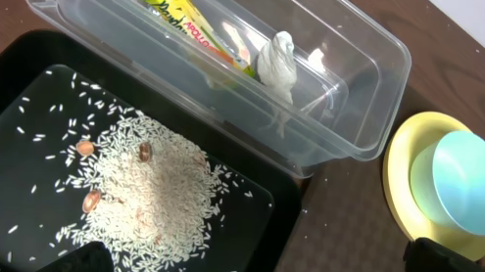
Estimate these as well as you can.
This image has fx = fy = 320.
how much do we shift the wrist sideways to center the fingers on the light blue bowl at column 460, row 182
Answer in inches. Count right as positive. 10.3
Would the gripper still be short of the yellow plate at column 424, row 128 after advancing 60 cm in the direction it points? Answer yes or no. No.
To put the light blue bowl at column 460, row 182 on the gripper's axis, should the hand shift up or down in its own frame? down
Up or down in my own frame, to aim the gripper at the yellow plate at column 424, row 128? down
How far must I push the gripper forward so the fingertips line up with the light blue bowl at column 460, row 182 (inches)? 10.8
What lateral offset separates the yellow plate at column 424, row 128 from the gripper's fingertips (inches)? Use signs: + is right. 8.8
